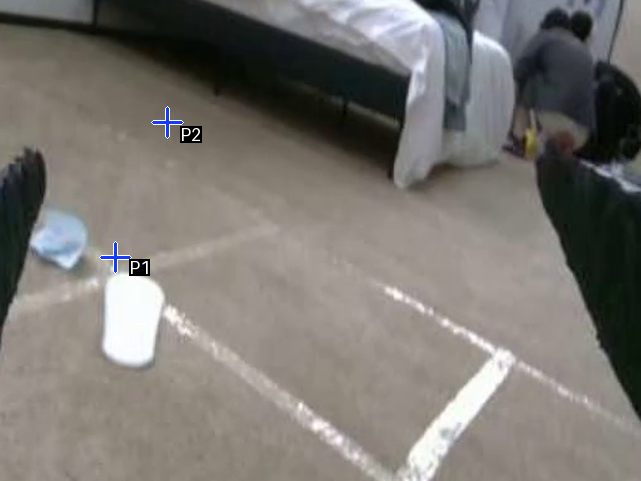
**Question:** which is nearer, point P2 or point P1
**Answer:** point P1

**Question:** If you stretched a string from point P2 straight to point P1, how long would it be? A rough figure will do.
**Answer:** 1.1m

